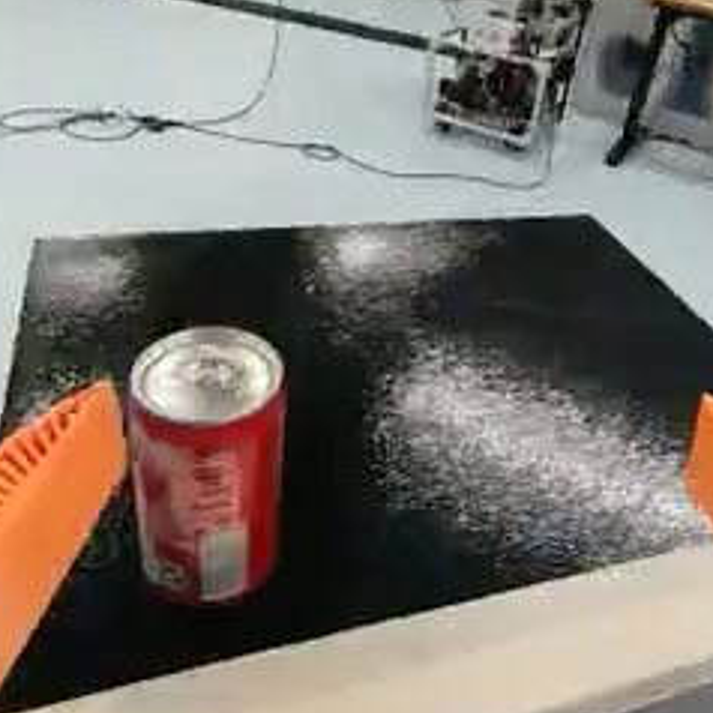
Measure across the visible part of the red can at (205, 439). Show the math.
True size ≈ 12.0 cm
Edge pixels: (205, 328), (205, 603)
Apparent size = 603 − 328 = 275 px
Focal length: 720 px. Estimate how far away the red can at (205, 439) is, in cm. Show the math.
Depth = focal length × true size / apparent size = 720 × 12.0 / 275 = 31.4 cm
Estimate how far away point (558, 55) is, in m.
3.01
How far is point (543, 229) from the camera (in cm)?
64.0
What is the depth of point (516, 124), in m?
3.03
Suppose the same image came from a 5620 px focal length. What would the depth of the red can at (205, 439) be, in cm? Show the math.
Depth = focal length × true size / apparent size = 5620 × 12.0 / 275 = 245.2 cm
